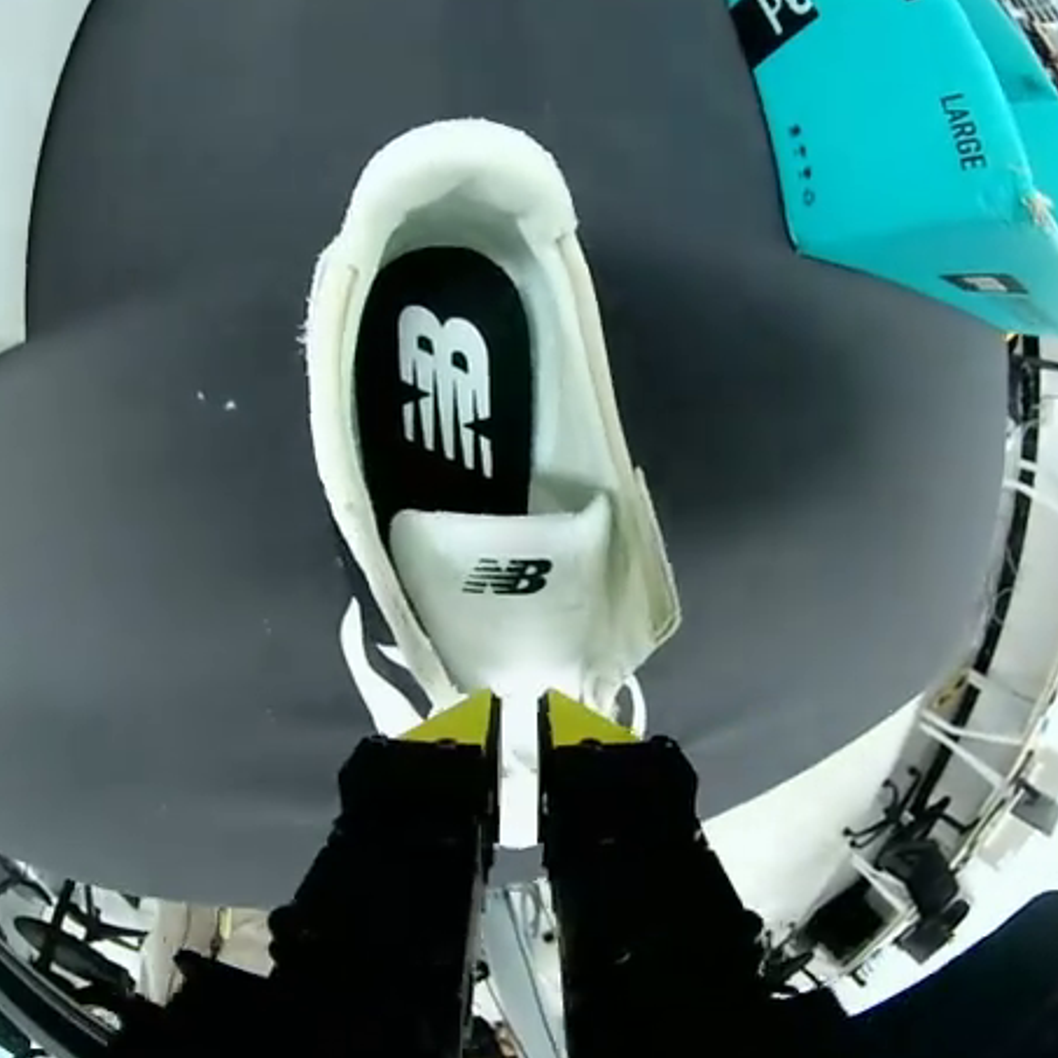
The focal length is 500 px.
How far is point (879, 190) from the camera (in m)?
0.15
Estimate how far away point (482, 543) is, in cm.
11.8
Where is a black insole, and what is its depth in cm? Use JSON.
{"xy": [442, 367], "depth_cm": 15.6}
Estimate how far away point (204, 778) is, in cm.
21.2
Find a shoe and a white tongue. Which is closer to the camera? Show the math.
Shoe: at (484, 489), depth ≈ 17.4 cm
White tongue: at (505, 594), depth ≈ 12.0 cm
Comparison: 12.0 < 17.4
Closer: white tongue
